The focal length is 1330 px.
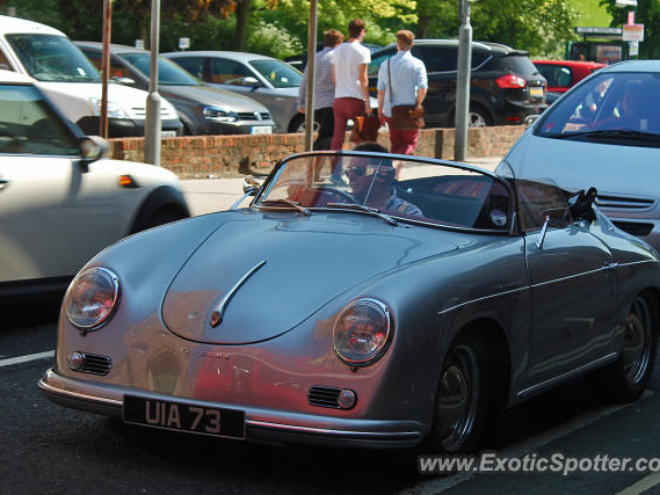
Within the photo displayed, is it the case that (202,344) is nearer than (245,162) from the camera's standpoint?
Yes

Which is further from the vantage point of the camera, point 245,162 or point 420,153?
point 420,153

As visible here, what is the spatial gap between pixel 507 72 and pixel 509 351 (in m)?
19.7

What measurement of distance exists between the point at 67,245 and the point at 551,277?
11.1 ft

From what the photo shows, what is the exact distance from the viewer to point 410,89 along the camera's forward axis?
15.6 metres

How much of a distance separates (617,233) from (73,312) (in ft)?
9.90

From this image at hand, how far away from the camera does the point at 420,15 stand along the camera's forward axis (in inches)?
2285

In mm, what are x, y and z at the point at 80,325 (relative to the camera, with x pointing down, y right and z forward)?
(299, -959, 5103)

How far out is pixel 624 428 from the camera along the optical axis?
246 inches

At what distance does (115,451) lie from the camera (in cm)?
524

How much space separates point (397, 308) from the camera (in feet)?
15.6

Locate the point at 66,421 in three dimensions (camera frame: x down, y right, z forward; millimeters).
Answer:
(753, -1139, 5744)

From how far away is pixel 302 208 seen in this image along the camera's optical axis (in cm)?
596

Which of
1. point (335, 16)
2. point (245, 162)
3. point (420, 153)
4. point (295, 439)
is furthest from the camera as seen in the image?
point (335, 16)

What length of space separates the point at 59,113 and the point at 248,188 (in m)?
2.16

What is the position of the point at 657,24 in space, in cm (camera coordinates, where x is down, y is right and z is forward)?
(-1228, 1804, 7329)

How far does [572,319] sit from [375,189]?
3.48 ft

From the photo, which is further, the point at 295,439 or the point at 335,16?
the point at 335,16

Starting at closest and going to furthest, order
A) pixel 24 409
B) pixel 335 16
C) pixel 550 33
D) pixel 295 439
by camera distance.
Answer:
pixel 295 439, pixel 24 409, pixel 335 16, pixel 550 33

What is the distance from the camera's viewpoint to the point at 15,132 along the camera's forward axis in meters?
7.96

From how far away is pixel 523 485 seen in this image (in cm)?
511

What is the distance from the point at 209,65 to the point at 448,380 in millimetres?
18406

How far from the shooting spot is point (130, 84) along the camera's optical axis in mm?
18603
